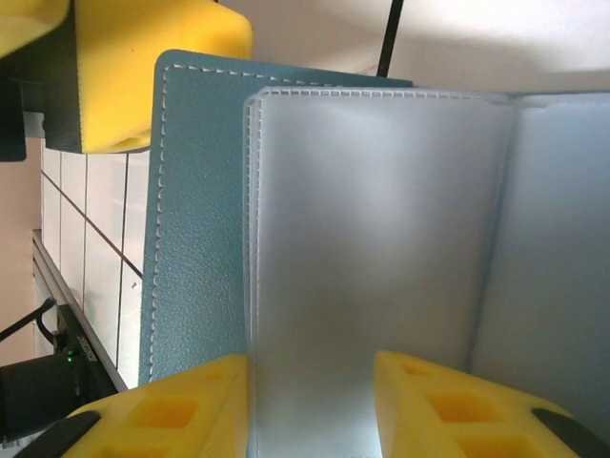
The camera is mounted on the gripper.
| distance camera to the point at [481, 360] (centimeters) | 9.0 |
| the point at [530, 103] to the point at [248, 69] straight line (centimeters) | 6.2 |
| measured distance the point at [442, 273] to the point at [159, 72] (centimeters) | 7.6 |
